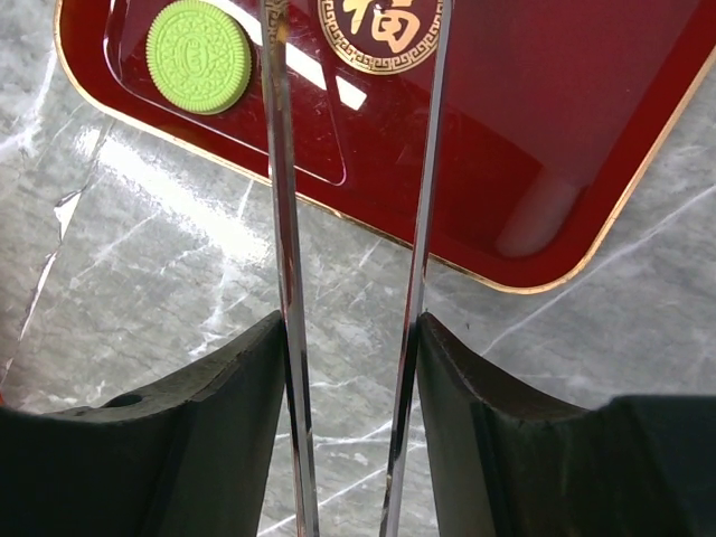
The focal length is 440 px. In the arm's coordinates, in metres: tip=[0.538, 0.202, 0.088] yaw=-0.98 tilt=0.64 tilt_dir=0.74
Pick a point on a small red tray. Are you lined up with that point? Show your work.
Small red tray: at (567, 92)
Going straight down, the gripper lands at: (372, 272)
Error right in the picture: about 0.081 m
Error up in the picture: about 0.079 m
Picture right, in the arm's axes = (cos(yaw), sin(yaw)) = (cos(-0.98), sin(-0.98)) = (0.557, -0.830)
Picture up, in the arm's axes = (-sin(yaw), cos(yaw)) = (0.830, 0.557)
Move = error right * picture right + error up * picture up = 0.081 * (0.557, -0.830) + 0.079 * (0.830, 0.557) = (0.111, -0.023) m
New position = tip + move = (0.538, 0.202) + (0.111, -0.023) = (0.649, 0.179) m
Length of the move = sqrt(0.111^2 + (-0.023)^2) = 0.113 m
Lined up (within 0.02 m)? 0.113 >= 0.02, so no
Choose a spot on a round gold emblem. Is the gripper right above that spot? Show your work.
Round gold emblem: at (378, 36)
Going straight down, the gripper lands at: (372, 272)
Error right in the picture: about 0.004 m
Error up in the picture: about 0.102 m
Picture right, in the arm's axes = (cos(yaw), sin(yaw)) = (cos(-0.98), sin(-0.98)) = (0.557, -0.830)
Picture up, in the arm's axes = (-sin(yaw), cos(yaw)) = (0.830, 0.557)
Move = error right * picture right + error up * picture up = 0.004 * (0.557, -0.830) + 0.102 * (0.830, 0.557) = (0.087, 0.053) m
New position = tip + move = (0.538, 0.202) + (0.087, 0.053) = (0.625, 0.255) m
Length of the move = sqrt(0.087^2 + 0.053^2) = 0.102 m
Lined up (within 0.02 m)? 0.102 >= 0.02, so no
